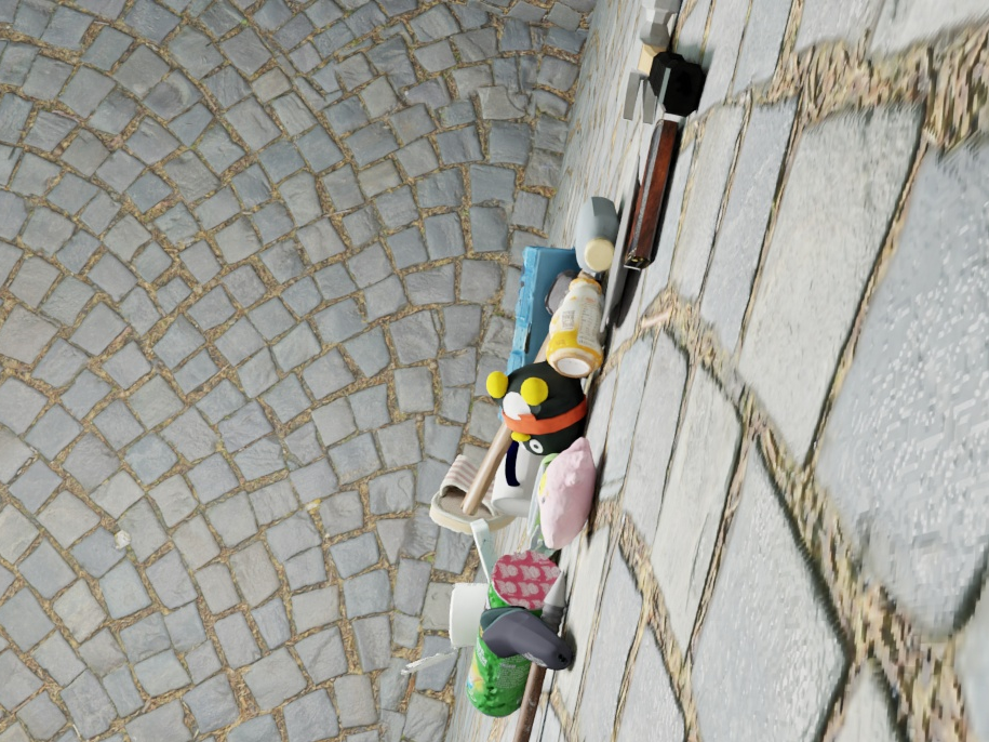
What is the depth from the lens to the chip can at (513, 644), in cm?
105.3
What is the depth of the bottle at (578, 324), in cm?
107.4
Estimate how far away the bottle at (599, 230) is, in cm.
116.7
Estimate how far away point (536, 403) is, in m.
1.066
